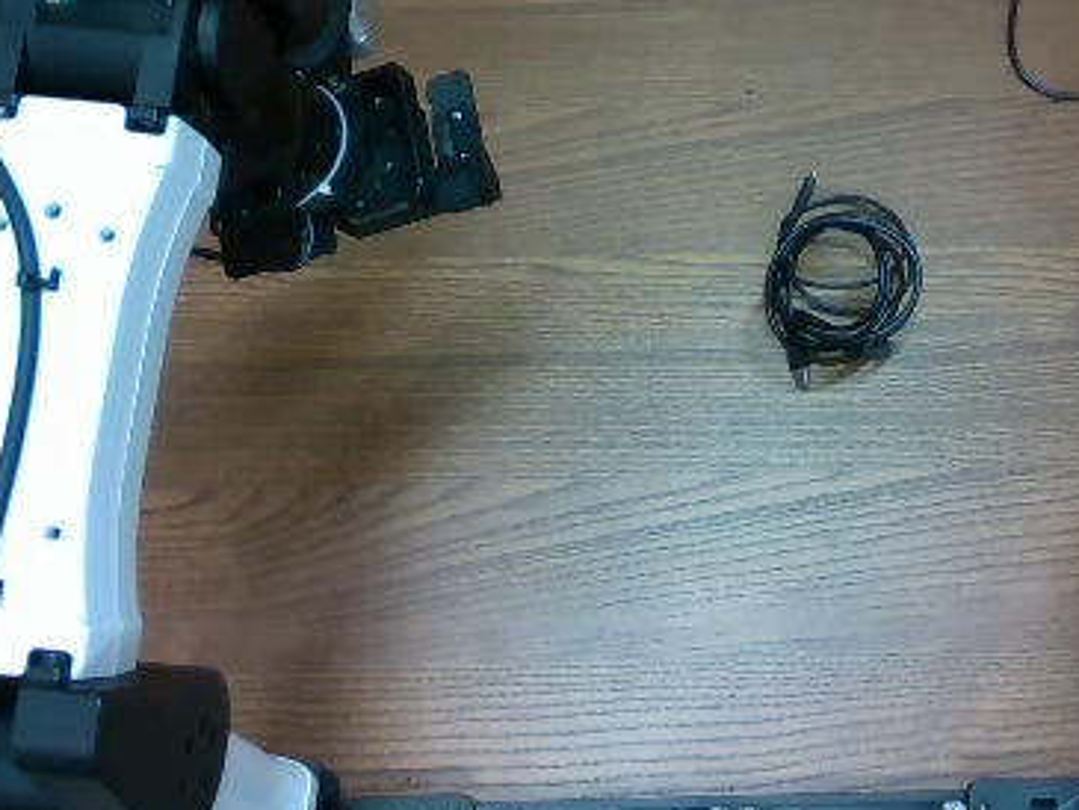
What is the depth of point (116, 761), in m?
0.400
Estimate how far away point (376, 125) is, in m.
0.604
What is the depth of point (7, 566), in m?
0.399
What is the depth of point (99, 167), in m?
0.424
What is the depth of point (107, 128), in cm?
42.6
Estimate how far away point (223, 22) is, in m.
0.444
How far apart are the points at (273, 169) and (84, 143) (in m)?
0.128
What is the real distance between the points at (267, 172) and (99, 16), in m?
0.136
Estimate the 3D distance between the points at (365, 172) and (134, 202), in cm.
18.1
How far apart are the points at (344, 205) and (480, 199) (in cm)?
6.0
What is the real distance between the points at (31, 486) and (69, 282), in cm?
6.3
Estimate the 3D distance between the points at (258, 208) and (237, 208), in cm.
1.1
